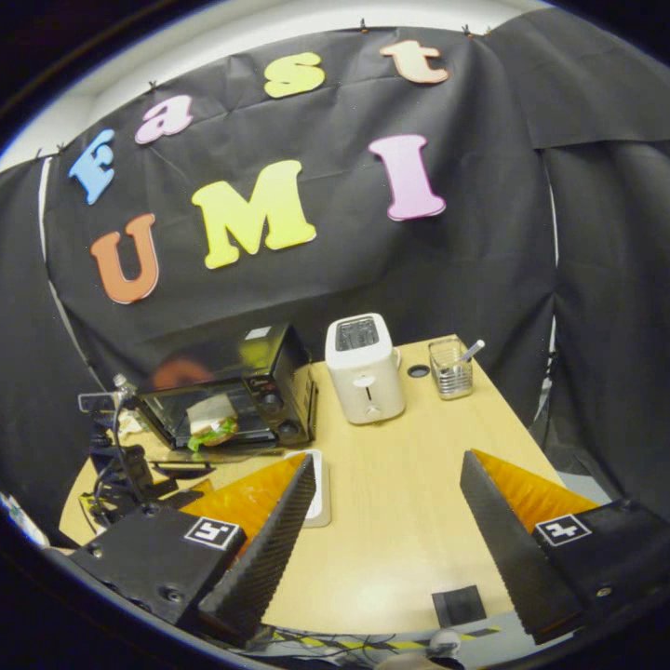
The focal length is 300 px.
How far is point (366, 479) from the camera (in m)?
0.419
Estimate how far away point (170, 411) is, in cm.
50.3
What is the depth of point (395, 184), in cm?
72.5
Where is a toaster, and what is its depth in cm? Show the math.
Position in the image: (361, 368)
Edges: (331, 379), (399, 359)
Size in the image = √((399 − 331)² + (379 − 359)²) = 71 px
True size ≈ 11.9 cm
Depth = focal length × true size / size in the image = 300 × 11.9 / 71 = 50.3 cm
